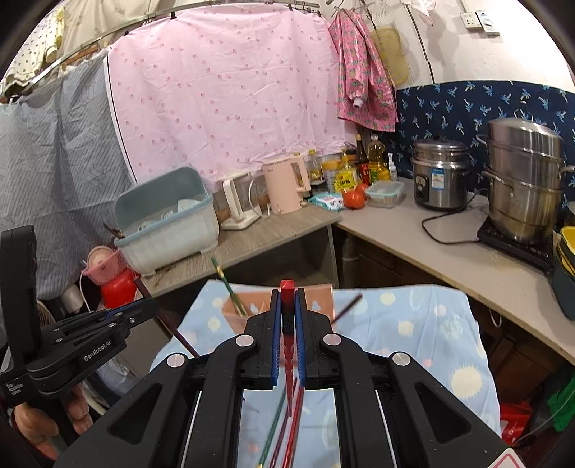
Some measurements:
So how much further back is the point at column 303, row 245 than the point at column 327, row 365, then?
1.117 m
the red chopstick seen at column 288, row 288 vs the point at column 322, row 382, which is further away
The red chopstick seen at column 288, row 288
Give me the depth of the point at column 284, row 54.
0.838 m
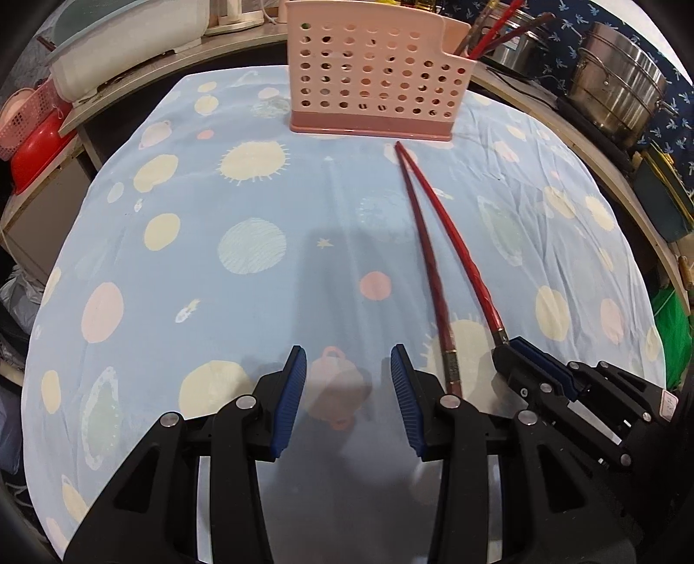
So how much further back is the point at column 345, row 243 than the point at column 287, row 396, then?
0.089 m
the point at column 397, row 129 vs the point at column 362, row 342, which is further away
The point at column 397, row 129
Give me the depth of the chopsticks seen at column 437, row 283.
0.165 m
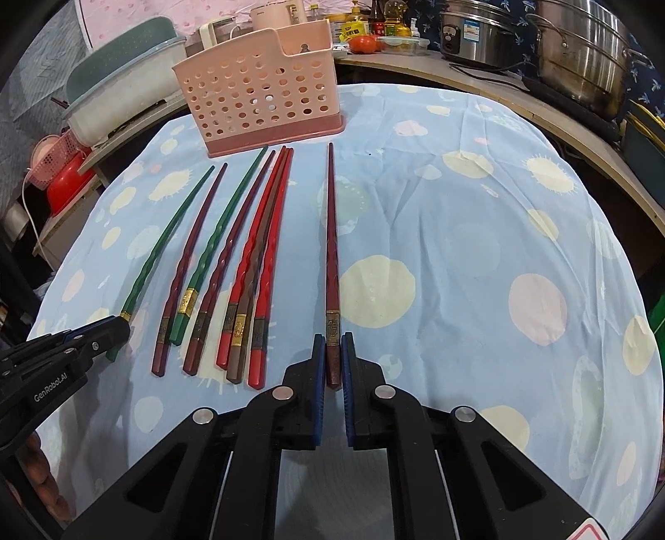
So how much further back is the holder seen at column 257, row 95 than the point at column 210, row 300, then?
0.079 m
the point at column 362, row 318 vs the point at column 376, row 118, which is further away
The point at column 376, row 118
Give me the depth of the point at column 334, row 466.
0.091 m
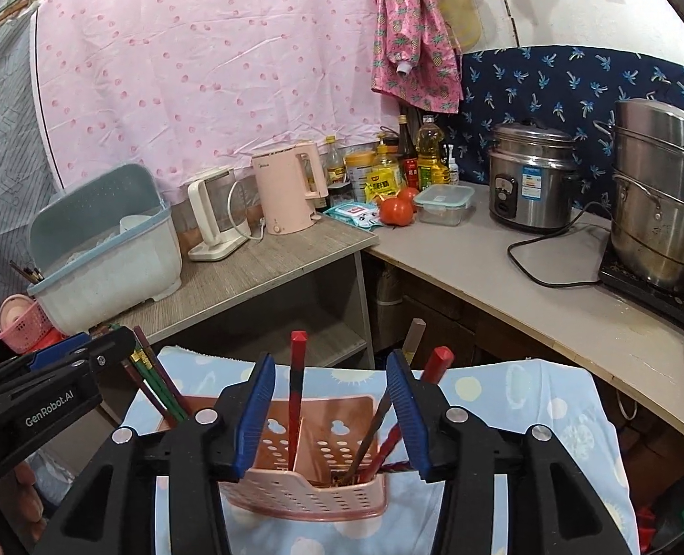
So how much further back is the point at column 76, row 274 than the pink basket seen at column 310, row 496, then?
0.233 m
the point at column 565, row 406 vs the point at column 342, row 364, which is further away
The point at column 342, row 364
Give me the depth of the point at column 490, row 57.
0.673 m
